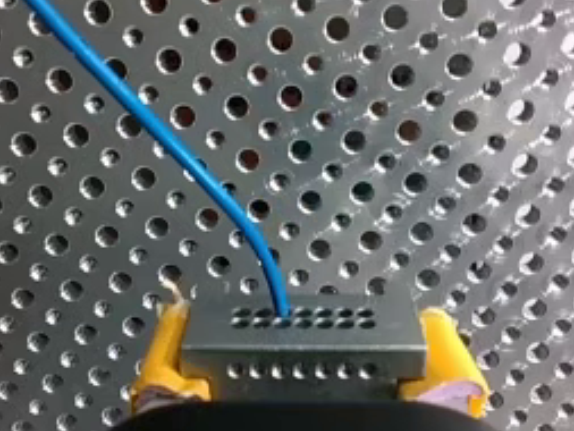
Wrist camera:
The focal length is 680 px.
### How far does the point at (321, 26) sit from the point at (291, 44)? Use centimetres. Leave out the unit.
1.3

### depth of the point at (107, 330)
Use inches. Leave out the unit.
11.0

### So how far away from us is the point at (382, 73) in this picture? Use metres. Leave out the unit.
0.244

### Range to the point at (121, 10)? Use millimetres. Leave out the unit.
239

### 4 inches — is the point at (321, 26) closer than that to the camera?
nope

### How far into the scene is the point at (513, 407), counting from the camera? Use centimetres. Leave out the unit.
28.9

